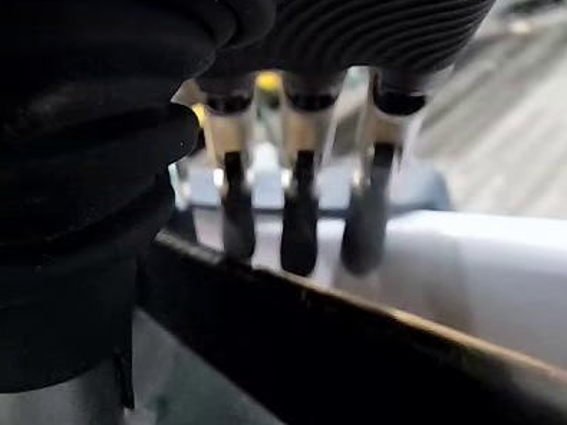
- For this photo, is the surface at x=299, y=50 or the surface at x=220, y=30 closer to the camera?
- The surface at x=220, y=30.
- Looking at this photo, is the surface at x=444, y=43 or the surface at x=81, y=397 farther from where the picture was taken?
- The surface at x=444, y=43.
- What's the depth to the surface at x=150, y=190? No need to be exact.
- 7 centimetres.
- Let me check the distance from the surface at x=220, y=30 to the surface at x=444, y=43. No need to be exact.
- 5 centimetres.
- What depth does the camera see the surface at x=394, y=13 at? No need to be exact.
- 8 centimetres.
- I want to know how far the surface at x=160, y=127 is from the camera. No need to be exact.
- 6 centimetres.
